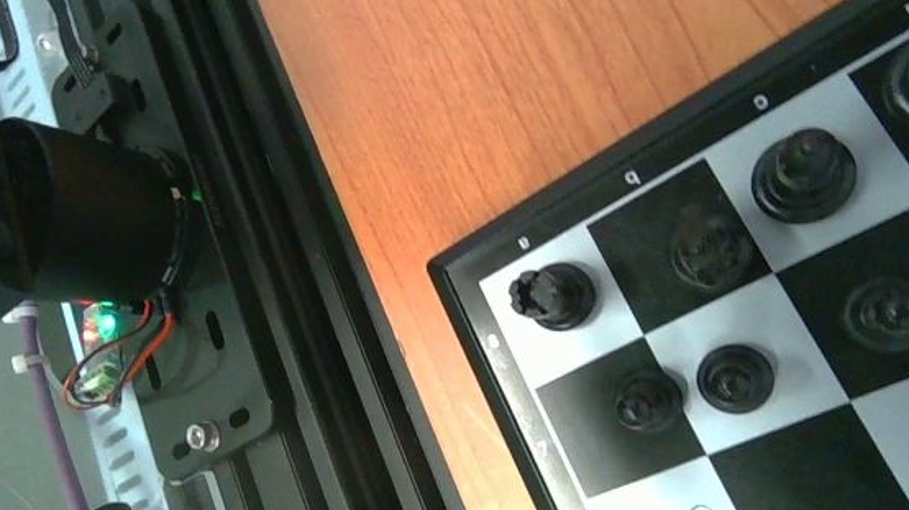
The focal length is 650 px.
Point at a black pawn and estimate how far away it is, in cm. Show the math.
Location: (737, 374)
Edges: (735, 345), (735, 412)
Size in pixels = 412 - 345 = 67 px
Physical size ≈ 1.5 cm
Distance = focal length · physical size / size in pixels = 650 · 1.5 / 67 = 14.6 cm
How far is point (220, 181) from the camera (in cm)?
25.4
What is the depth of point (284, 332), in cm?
23.9
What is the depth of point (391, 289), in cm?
21.2
